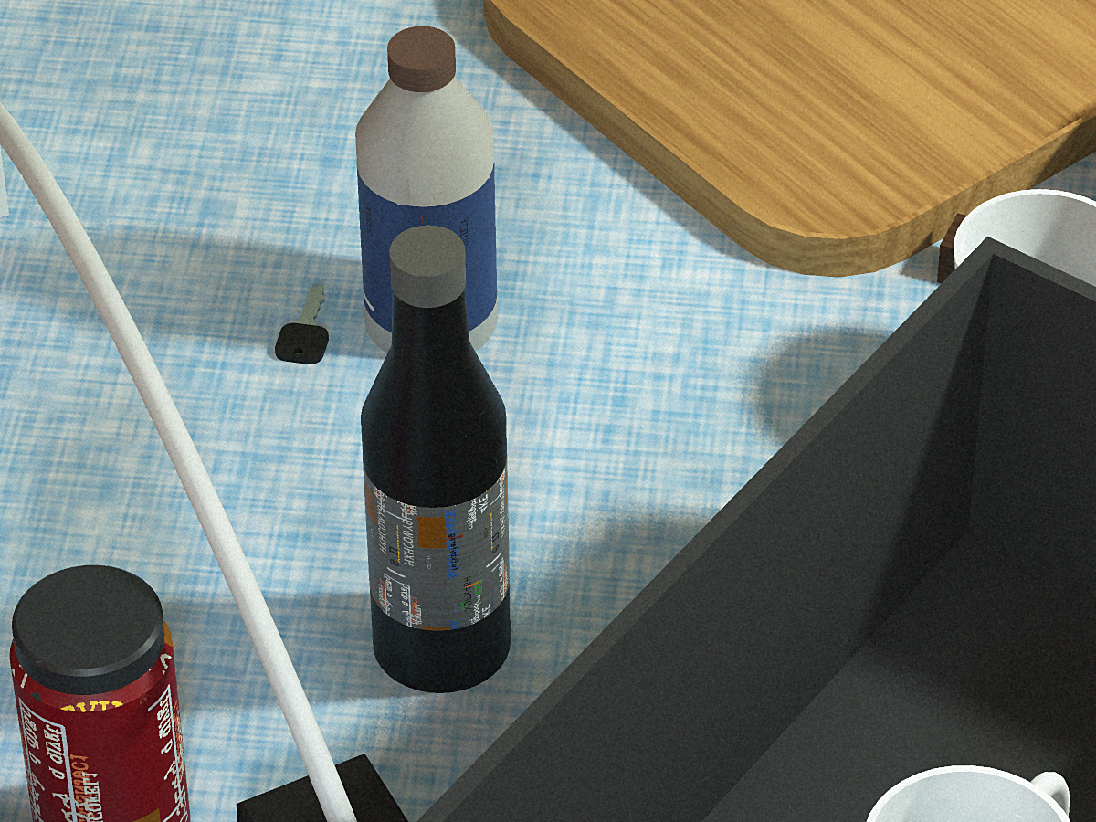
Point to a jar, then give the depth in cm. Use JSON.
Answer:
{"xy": [98, 700], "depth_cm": 169.1}

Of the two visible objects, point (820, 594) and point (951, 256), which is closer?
point (820, 594)

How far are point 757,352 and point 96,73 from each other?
0.380m

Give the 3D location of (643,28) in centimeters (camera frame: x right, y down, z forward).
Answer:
(4.8, -19.2, 215.7)

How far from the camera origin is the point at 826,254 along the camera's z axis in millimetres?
2022

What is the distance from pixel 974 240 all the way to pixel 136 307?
398 mm

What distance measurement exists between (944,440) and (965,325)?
2.41 inches

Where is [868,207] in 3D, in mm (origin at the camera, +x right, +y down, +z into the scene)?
(153, -97, 2062)

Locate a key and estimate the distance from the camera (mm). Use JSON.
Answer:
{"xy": [304, 333], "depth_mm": 2002}

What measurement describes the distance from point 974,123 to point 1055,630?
1.100 ft

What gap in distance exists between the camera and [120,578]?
5.621 ft

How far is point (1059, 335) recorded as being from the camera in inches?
70.73

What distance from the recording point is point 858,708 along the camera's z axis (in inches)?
72.26

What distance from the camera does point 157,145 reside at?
2.102 metres

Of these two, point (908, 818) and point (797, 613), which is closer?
point (908, 818)

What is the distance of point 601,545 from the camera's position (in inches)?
75.18

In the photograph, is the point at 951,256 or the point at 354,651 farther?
the point at 951,256

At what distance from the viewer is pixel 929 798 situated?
1.669m

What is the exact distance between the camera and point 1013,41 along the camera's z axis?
84.58 inches
